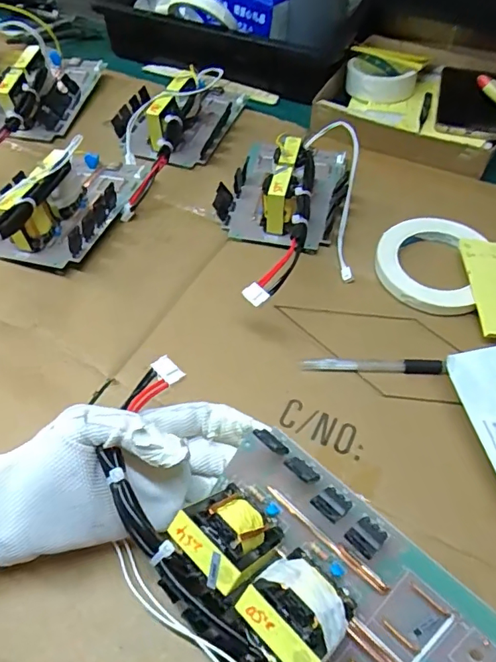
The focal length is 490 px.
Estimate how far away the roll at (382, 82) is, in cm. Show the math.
Opposite edges: (346, 70), (414, 91)
Physical size ≈ 9.3 cm
Size in pixels = √((414 - 346)² + (91 - 70)²) = 71 px
Depth = focal length × physical size / size in pixels = 490 × 9.3 / 71 = 64.2 cm
